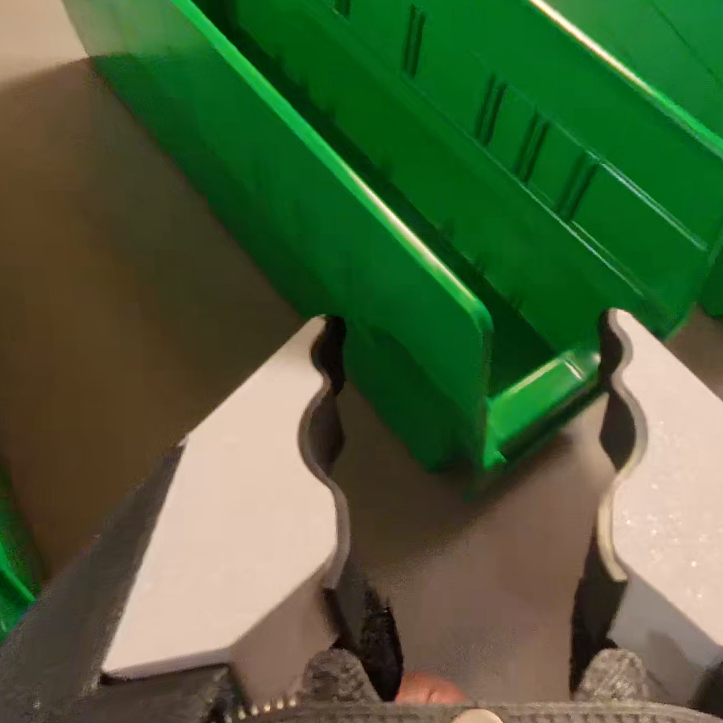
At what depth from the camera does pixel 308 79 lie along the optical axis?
0.287 m

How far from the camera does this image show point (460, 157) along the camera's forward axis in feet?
0.726

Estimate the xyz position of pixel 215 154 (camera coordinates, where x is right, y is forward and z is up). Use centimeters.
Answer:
(-4.4, 19.8, 6.8)

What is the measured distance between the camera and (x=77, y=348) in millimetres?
212

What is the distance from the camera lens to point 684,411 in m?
0.087

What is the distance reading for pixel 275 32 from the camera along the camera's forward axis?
0.295 metres

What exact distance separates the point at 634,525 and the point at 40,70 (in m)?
0.324

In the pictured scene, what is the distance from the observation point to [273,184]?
163 millimetres

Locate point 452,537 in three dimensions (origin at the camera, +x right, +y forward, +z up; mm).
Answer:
(32, 179, -59)

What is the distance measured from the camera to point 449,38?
20.4 cm

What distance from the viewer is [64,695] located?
0.213 feet

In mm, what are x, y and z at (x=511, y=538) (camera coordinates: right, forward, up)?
(52, 179, -60)

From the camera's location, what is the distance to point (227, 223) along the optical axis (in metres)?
0.238
